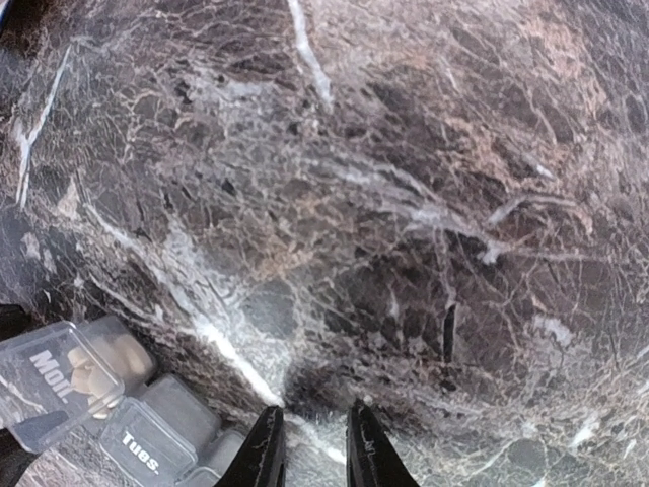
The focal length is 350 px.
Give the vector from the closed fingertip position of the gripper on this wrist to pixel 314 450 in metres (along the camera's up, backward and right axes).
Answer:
(-0.016, -0.007, 0.000)

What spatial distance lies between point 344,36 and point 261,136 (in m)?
0.035

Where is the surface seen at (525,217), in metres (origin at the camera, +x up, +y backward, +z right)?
(0.007, -0.077, 0.054)

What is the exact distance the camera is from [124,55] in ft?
0.300

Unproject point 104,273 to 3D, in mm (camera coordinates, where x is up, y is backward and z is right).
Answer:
(-10, -105, -73)

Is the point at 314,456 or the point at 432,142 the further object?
the point at 314,456

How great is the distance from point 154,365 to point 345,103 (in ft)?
0.332

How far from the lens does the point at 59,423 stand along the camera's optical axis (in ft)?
0.243

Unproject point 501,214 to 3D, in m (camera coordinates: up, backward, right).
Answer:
(0.007, -0.078, 0.047)

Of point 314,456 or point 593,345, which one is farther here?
point 314,456

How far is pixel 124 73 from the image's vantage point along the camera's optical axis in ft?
0.303

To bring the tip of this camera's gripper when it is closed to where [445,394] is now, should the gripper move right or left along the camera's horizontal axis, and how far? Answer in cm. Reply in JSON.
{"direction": "right", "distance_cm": 3.7}

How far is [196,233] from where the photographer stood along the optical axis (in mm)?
95

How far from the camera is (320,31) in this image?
0.261ft

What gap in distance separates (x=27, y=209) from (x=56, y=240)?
24mm

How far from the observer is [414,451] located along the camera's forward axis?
9.4 cm

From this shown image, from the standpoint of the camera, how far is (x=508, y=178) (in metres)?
0.077

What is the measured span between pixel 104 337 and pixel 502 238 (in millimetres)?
121

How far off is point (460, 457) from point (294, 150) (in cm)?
10.6

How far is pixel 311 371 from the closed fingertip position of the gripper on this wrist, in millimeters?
15

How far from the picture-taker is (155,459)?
0.085 meters

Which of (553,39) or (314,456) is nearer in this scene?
(553,39)

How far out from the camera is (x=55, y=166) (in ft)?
0.342

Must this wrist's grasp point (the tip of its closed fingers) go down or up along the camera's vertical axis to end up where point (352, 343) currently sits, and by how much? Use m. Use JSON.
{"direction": "up", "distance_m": 0.025}
